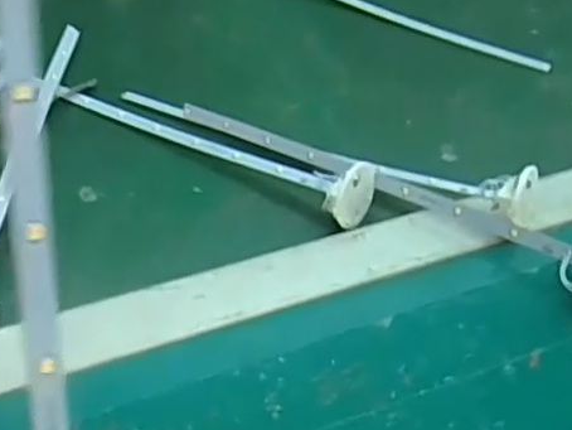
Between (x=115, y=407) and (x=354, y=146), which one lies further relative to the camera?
(x=354, y=146)

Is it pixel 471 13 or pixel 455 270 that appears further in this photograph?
pixel 471 13

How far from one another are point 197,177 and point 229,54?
15.2cm

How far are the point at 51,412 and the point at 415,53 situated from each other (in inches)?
17.91

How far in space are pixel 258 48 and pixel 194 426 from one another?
33.7 cm

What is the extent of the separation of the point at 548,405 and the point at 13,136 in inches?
10.71

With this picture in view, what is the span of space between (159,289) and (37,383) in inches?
8.43

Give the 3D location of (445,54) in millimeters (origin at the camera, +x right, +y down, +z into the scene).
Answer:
(123, -124, 579)

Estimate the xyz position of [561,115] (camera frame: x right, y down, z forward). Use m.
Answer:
(0.195, -0.071, 0.531)

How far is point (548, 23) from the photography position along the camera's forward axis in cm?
62.3

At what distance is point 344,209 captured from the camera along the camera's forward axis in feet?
1.402

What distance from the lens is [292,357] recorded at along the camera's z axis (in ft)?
1.209

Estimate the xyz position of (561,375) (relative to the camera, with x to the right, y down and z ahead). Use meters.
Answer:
(0.131, 0.076, 0.358)

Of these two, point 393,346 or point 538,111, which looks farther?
point 538,111

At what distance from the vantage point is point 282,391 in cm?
35.5

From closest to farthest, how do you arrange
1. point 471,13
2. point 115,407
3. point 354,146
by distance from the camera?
point 115,407 < point 354,146 < point 471,13

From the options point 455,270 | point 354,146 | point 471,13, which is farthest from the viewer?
point 471,13

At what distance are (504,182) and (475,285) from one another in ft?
0.211

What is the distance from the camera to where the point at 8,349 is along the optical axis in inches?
14.71

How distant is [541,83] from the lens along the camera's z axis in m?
0.557

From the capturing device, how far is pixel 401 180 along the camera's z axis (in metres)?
0.445

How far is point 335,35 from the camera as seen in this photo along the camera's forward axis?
0.603m

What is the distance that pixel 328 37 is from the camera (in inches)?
23.59
